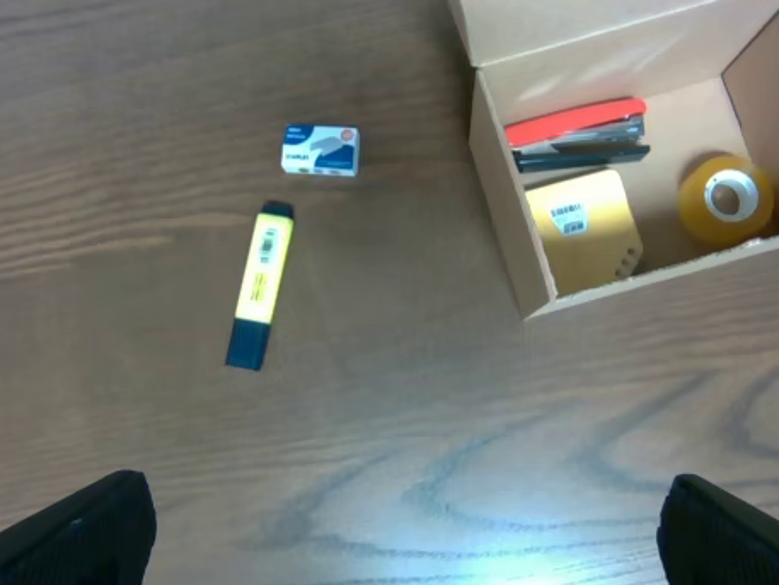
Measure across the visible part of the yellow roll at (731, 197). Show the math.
Actual size ≈ 5.9 cm
Endpoints: (693, 235), (760, 169)
Size in the image = √((760 - 693)² + (235 - 169)²) = 94 px
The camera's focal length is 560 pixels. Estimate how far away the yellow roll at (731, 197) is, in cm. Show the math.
Distance from the camera = focal length · actual size / size in the image = 560 · 5.9 / 94 = 35.1 cm
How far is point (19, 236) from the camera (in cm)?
41.2
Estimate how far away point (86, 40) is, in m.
0.43
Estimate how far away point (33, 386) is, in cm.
39.6
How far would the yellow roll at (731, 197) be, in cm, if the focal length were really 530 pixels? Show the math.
Distance from the camera = focal length · actual size / size in the image = 530 · 5.9 / 94 = 33.3 cm
